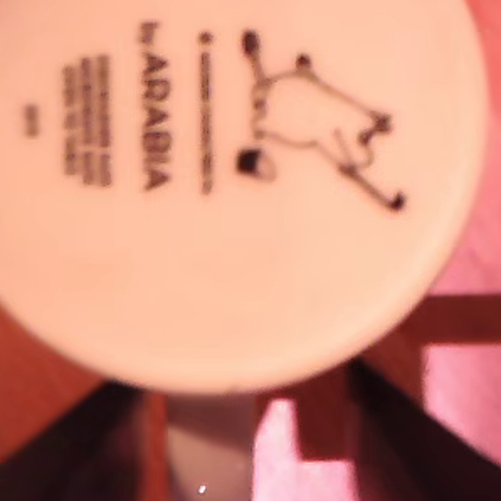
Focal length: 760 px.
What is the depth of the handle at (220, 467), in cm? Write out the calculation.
True size ≈ 1.3 cm
Edges: (168, 467), (253, 467)
Apparent size = 253 - 168 = 85 px
Distance = focal length · true size / apparent size = 760 · 1.3 / 85 = 11.6 cm
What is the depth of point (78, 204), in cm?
9.2
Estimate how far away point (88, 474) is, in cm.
9.6
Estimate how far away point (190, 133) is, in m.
0.092
